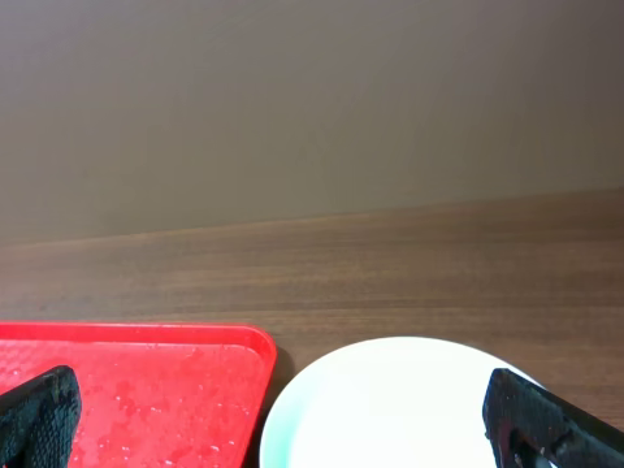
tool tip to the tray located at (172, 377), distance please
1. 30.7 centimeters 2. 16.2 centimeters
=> 1
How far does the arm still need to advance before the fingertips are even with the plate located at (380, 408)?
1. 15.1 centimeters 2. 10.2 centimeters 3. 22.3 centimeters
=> 1
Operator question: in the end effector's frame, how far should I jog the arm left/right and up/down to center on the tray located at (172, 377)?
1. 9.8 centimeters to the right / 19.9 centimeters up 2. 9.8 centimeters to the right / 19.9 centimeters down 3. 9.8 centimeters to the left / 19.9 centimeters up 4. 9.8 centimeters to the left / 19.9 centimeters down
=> 4
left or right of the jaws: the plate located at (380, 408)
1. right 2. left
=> 1
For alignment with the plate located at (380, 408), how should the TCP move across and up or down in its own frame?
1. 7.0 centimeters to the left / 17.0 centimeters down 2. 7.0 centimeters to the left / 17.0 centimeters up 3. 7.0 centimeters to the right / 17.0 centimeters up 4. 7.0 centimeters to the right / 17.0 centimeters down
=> 4
